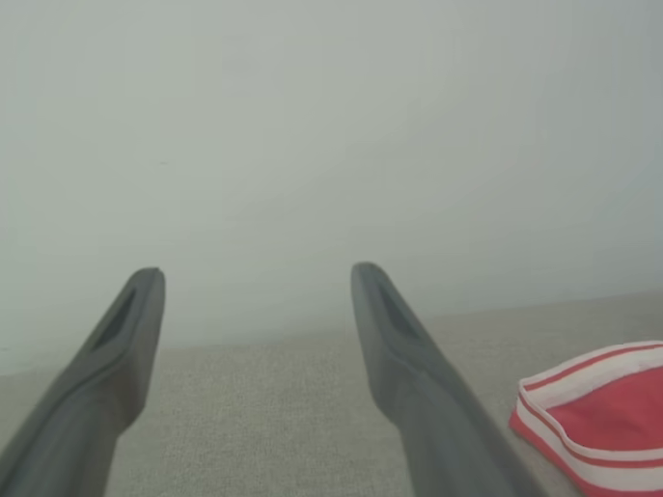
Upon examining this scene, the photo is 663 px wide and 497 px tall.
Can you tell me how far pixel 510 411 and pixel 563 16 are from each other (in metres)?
0.454

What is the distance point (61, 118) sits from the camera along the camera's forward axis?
518 mm

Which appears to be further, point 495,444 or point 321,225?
point 321,225

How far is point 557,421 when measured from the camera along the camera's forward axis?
0.289 metres

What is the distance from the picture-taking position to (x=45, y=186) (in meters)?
0.544

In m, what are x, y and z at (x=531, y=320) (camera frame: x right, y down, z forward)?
(0.182, 0.067, 0.452)

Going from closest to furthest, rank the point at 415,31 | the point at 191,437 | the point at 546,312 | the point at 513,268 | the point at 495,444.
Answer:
1. the point at 495,444
2. the point at 191,437
3. the point at 546,312
4. the point at 415,31
5. the point at 513,268

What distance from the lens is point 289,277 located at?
0.626 meters

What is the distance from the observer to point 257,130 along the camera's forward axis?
55.2cm

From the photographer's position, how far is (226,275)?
0.614 metres

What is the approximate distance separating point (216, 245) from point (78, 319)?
224 millimetres

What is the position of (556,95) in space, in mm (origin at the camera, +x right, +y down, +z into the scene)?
(265, -183, 582)

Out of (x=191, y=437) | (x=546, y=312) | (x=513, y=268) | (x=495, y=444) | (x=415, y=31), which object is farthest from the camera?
(x=513, y=268)

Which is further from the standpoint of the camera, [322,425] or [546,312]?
[546,312]

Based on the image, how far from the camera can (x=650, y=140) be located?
61.8cm

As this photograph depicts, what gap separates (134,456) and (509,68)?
55.3 centimetres

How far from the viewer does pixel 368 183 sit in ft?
1.943

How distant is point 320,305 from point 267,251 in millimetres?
107

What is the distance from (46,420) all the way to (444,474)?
56 millimetres

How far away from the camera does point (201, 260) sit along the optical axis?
0.602m

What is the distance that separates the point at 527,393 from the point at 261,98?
40.7 cm

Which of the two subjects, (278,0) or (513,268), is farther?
(513,268)

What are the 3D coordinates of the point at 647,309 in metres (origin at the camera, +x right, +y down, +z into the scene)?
(0.287, 0.055, 0.454)
